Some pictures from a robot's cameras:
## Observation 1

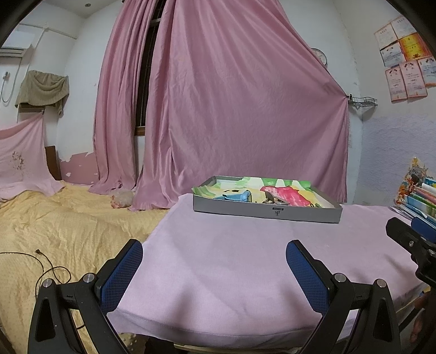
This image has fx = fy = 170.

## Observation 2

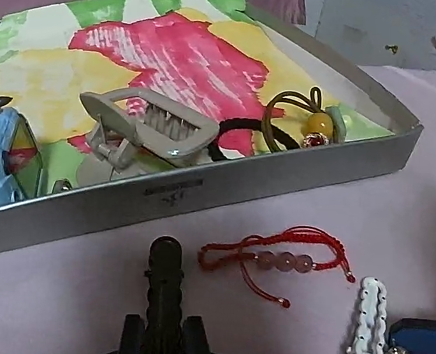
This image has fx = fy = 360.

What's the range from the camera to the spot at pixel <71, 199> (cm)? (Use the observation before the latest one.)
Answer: 115.6 centimetres
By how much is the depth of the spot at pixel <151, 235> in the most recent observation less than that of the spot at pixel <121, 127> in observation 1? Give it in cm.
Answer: 114.1 centimetres
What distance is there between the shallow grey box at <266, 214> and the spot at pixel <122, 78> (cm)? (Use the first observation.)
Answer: 156.8 centimetres
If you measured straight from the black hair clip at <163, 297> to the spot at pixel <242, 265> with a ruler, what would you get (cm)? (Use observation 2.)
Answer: 3.8 centimetres
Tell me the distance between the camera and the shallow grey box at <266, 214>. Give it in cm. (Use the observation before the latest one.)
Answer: 34.0 centimetres
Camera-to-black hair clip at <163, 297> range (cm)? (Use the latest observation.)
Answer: 12.0 centimetres
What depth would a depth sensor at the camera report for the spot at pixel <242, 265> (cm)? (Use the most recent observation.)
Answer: 14.4 centimetres
